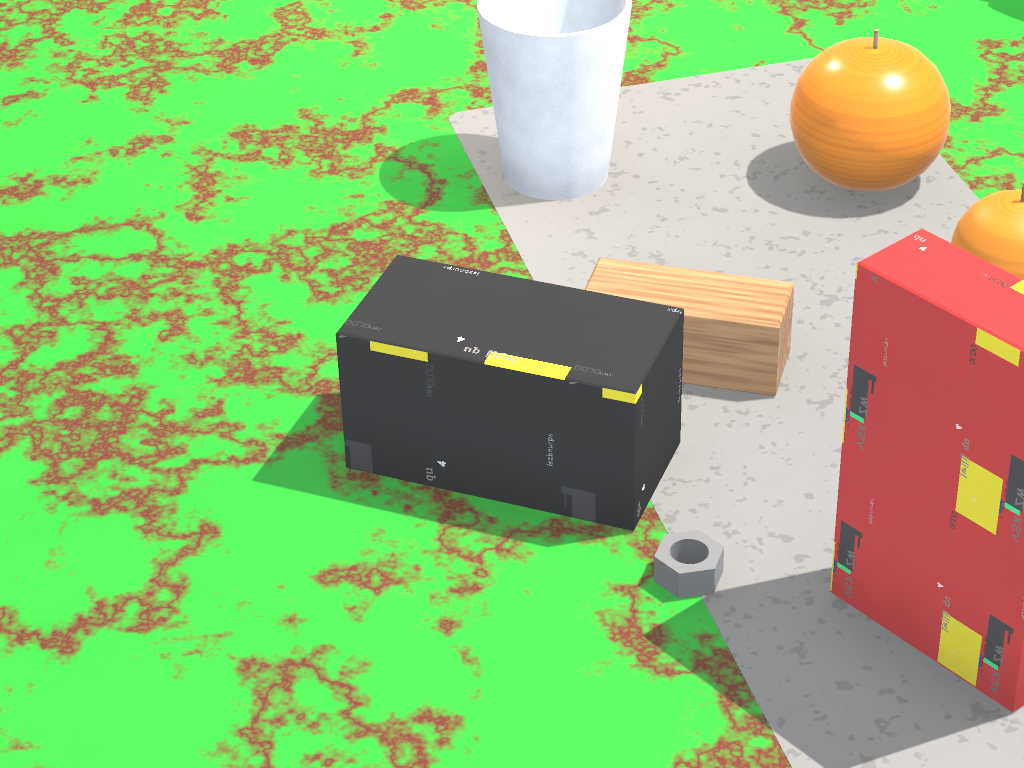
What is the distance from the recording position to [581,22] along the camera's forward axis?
1186 millimetres

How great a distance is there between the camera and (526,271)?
112.7 cm

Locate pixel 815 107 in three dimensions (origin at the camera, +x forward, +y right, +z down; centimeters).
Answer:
(114.6, 15.5, -14.1)

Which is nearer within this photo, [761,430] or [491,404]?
[491,404]

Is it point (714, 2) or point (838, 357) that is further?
point (714, 2)

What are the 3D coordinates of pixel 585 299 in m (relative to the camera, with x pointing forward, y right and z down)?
(0.972, 0.032, -0.036)

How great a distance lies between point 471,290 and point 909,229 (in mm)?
282

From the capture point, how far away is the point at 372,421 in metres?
0.976

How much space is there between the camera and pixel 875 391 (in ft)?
2.789

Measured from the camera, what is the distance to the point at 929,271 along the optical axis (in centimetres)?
82.3

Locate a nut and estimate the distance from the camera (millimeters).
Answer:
(688, 564), 918 millimeters

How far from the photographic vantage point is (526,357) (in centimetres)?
93.7

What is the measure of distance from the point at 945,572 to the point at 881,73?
0.359 metres

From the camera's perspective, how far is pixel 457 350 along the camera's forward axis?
0.942 metres

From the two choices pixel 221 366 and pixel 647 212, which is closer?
pixel 221 366

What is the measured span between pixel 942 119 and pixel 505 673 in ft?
1.389

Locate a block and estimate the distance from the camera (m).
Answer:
[717, 320], 1.019 m

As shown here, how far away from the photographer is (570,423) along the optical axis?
93.6cm

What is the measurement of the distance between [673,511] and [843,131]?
268 mm
